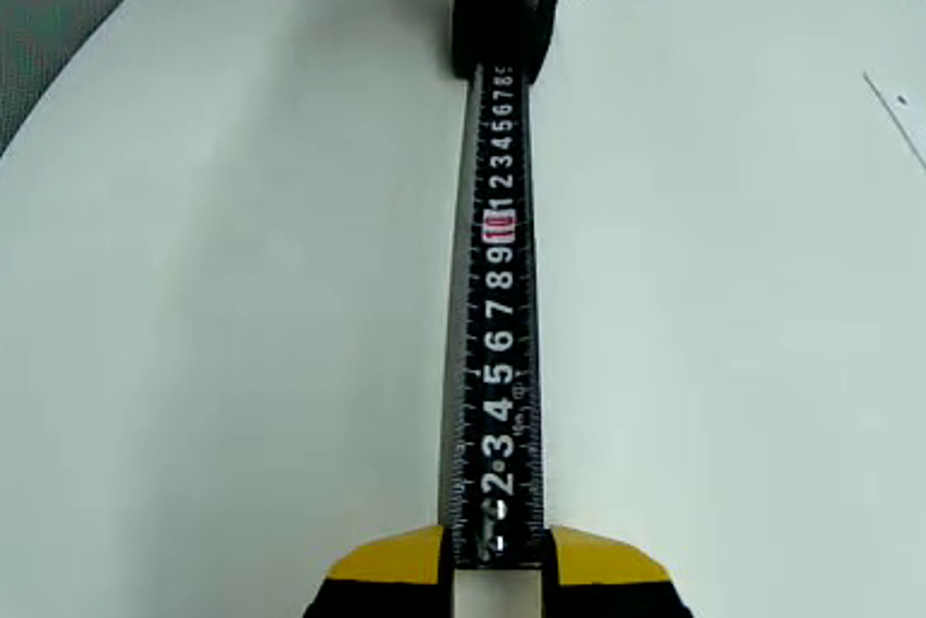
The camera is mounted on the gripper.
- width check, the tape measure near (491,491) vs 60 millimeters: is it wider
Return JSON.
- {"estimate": false}
